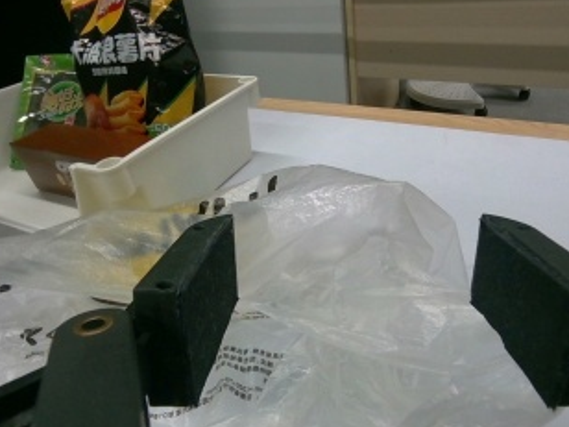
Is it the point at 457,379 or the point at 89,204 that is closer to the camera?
the point at 457,379

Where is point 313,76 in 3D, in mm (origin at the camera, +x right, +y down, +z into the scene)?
(117, -542, 1591)

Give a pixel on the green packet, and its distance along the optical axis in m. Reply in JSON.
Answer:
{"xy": [50, 97], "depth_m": 0.485}

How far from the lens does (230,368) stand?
8.19 inches

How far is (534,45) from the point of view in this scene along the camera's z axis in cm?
117.2

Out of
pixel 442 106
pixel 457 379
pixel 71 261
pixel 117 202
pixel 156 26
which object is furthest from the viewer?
pixel 442 106

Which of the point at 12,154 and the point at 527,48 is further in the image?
the point at 527,48

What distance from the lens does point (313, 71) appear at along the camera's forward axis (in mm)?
1577

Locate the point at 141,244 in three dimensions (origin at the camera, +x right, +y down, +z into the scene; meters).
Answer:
(-0.074, 0.016, 0.217)

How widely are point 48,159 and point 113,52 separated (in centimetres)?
11.5

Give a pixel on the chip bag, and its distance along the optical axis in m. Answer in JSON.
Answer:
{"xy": [135, 50], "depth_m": 0.359}

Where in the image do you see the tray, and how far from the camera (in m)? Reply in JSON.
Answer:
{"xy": [172, 161], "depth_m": 0.325}

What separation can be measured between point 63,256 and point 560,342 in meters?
0.229

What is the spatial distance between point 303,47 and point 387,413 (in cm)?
154.4

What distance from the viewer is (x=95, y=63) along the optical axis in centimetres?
38.3

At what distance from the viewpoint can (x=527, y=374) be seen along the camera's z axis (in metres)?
0.076

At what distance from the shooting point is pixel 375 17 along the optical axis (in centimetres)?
138.1

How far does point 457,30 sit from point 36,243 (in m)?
1.397

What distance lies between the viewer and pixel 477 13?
1.210 m

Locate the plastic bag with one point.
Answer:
[320,263]

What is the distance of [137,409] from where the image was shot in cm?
4.9
